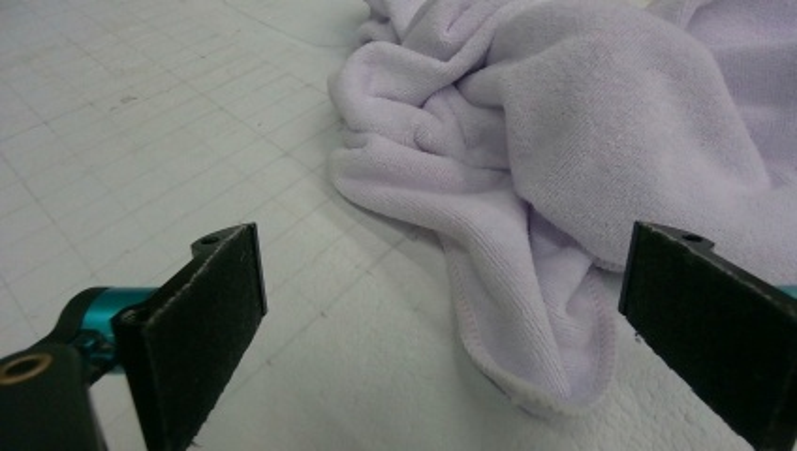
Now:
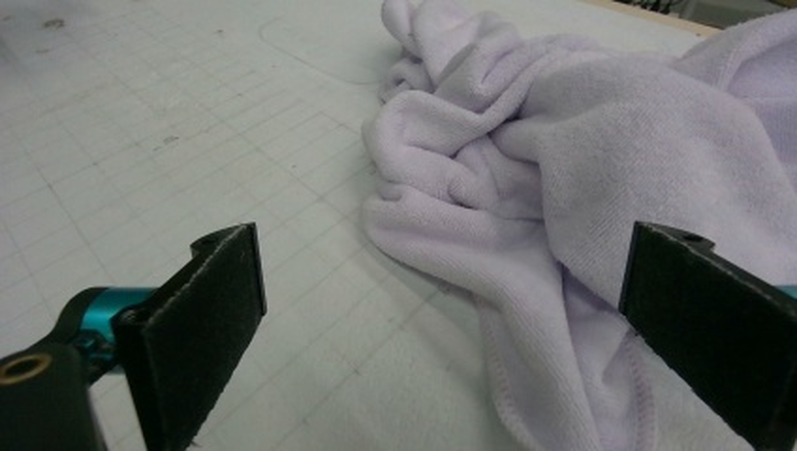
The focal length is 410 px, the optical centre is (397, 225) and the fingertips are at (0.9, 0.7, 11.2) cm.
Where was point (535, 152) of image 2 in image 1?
[499, 91]
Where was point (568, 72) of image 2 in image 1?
[531, 12]
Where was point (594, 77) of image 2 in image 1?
[556, 15]
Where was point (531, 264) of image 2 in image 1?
[496, 201]
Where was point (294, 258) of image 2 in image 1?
[259, 210]
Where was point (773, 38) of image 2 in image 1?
out of view
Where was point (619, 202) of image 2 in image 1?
[579, 132]
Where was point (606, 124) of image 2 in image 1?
[566, 57]
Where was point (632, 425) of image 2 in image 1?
[594, 352]
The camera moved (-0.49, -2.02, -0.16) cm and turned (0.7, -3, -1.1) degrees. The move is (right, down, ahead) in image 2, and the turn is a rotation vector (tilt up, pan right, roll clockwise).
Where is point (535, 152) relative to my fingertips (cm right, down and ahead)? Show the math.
In image 1: (499, 91)
Lens distortion: small
Corrected for the turn = (499, 91) rotated by (-0.7, 3, 1.1) degrees = (524, 97)
Disparity in y = 97 - 152 = -55 px
Pixels from centre = 97 - 225 = -128 px
Depth = (focal length * move down - pixels from centre * move ahead) / disparity = (410 * (-2.02) - (-128) * (-0.16)) / (-55) = (-828.2 - 20.48) / (-55) = -848.68 / (-55) = 15.4 cm
Right of the camera = (x - centre x) * depth / focal length = (535 - 397) * 15.4 / 410 = 5.2 cm
Down from the camera = (y - centre y) * depth / focal length = (152 - 225) * 15.4 / 410 = -2.7 cm
From the fingertips = (right, down, depth) - fingertips = (5.2, -2.7, 15.4) - (0.9, 0.7, 11.2) = (4.3, -3.4, 4.2) cm
Between the fingers? no
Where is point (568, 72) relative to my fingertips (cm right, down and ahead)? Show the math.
In image 1: (531, 12)
Lens distortion: small
Corrected for the turn = (531, 12) rotated by (-0.7, 3, 1.1) degrees = (558, 17)
Disparity in y = 17 - 72 = -55 px
Pixels from centre = 17 - 225 = -208 px
Depth = (focal length * move down - pixels from centre * move ahead) / disparity = (410 * (-2.02) - (-208) * (-0.16)) / (-55) = (-828.2 - 33.28) / (-55) = -861.48 / (-55) = 15.7 cm
Right of the camera = (x - centre x) * depth / focal length = (568 - 397) * 15.7 / 410 = 6.5 cm
Down from the camera = (y - centre y) * depth / focal length = (72 - 225) * 15.7 / 410 = -5.9 cm
From the fingertips = (right, down, depth) - fingertips = (6.5, -5.9, 15.7) - (0.9, 0.7, 11.2) = (5.6, -6.6, 4.5) cm
Between the fingers? no
